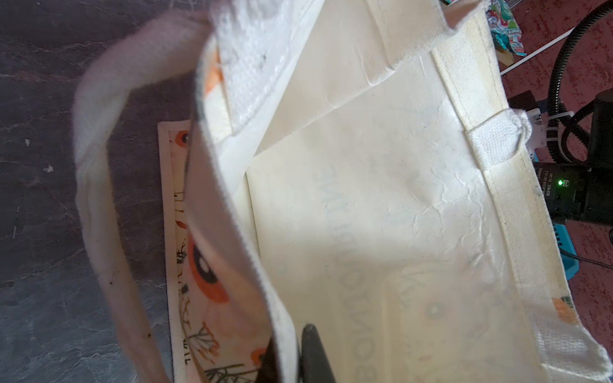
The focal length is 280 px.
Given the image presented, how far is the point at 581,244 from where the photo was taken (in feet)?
2.147

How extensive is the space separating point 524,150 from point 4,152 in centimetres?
43.8

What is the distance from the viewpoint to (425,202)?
0.867 ft

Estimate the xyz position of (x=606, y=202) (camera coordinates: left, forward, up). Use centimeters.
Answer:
(-28.8, 28.3, -0.9)

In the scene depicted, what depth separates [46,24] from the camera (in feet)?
0.910

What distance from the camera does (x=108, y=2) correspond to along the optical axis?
1.052ft

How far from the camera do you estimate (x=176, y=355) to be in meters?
0.264

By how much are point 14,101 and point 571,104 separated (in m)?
0.980

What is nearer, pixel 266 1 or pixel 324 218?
pixel 266 1

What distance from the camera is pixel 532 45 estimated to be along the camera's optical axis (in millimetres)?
721

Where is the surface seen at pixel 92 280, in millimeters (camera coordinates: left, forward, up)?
(192, 245, -75)

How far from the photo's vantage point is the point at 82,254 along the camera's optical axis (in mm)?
245

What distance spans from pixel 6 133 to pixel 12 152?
1.8 centimetres

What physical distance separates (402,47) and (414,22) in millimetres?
11

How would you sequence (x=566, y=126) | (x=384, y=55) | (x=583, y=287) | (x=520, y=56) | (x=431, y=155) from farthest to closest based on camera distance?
(x=583, y=287), (x=520, y=56), (x=566, y=126), (x=431, y=155), (x=384, y=55)

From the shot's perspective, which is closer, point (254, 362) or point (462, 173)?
point (254, 362)

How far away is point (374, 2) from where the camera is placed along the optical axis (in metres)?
0.129
